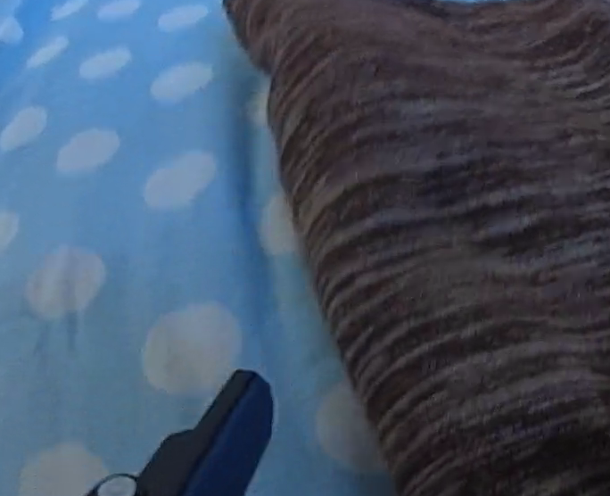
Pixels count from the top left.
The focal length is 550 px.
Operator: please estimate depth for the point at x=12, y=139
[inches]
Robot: 9.3 inches.
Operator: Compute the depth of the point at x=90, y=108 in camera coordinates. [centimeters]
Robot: 24.6 centimeters.
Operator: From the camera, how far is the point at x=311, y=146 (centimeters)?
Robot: 15.2 centimeters.
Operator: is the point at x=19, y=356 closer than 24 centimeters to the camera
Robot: Yes.
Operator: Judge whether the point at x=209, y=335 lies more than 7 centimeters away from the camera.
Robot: Yes.
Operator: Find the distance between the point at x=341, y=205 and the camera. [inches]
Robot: 5.4 inches.
